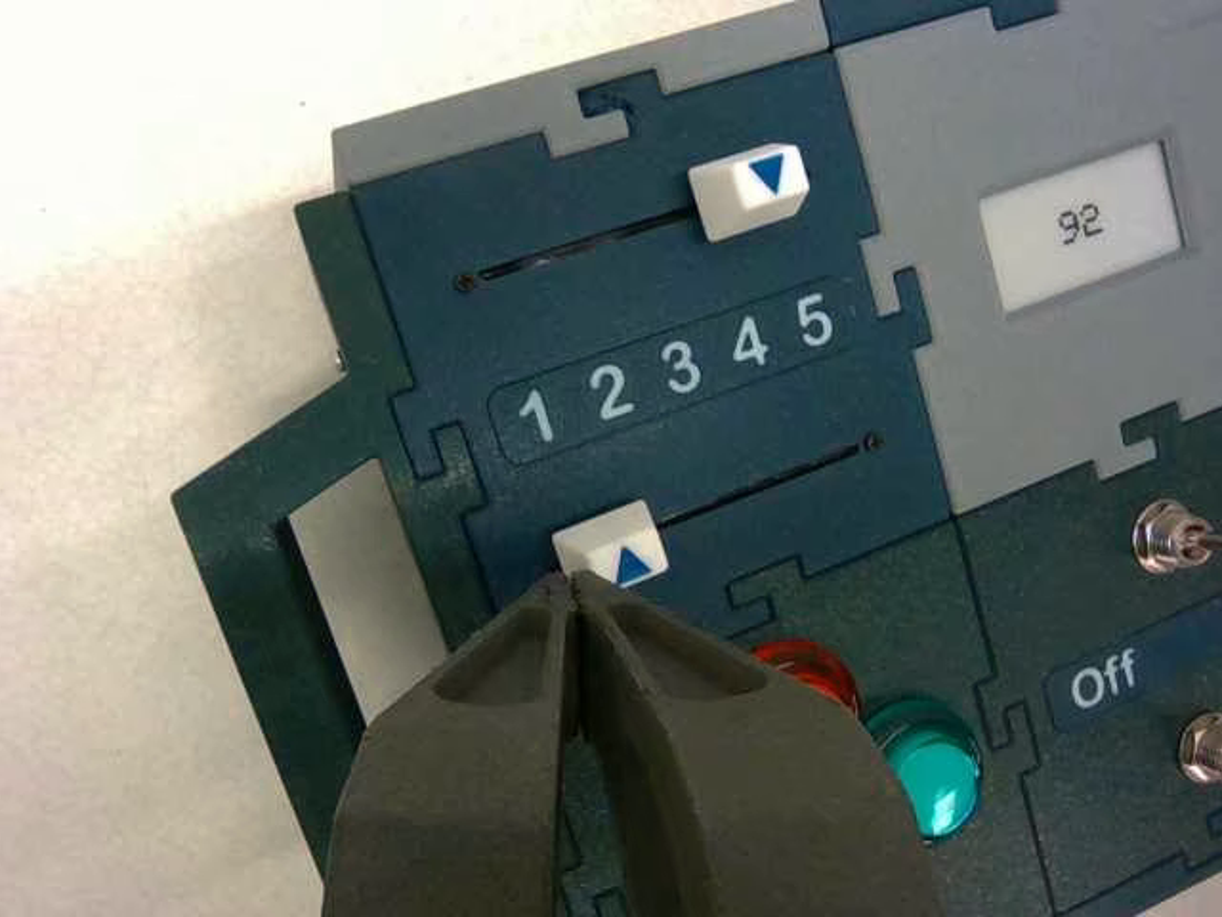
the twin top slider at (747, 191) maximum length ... 2.0 centimetres.
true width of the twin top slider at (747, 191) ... 1.4 centimetres.
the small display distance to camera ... 18.1 centimetres.
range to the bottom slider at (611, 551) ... 15.5 centimetres.
